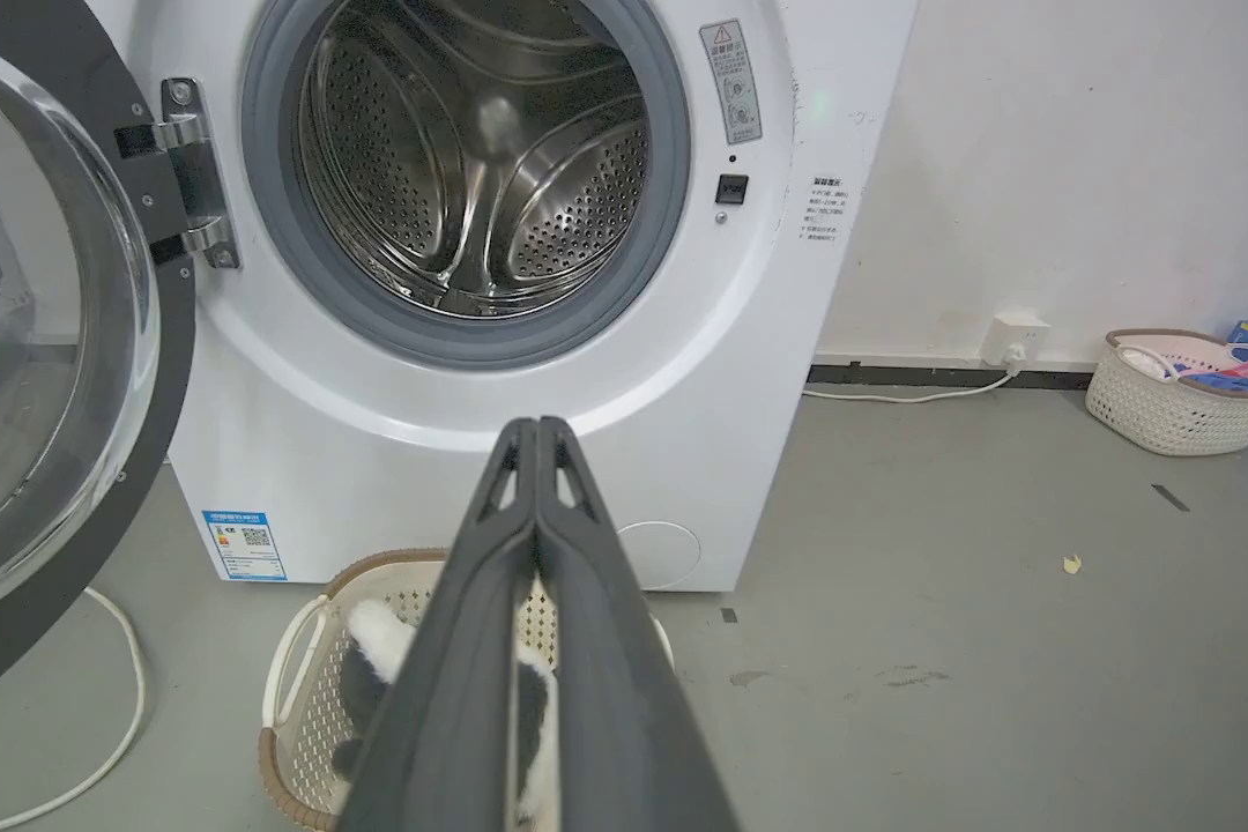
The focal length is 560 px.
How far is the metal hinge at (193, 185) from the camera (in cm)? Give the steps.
True size ≈ 13.8 cm
Edges: (168, 79), (212, 265)
Size in the image = √((212 - 168)² + (265 - 79)²) = 191 px
Depth = focal length · true size / size in the image = 560 · 13.8 / 191 = 40.5 cm
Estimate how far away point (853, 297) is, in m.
1.04
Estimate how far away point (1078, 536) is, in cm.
80.0
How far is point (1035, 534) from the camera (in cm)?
80.2
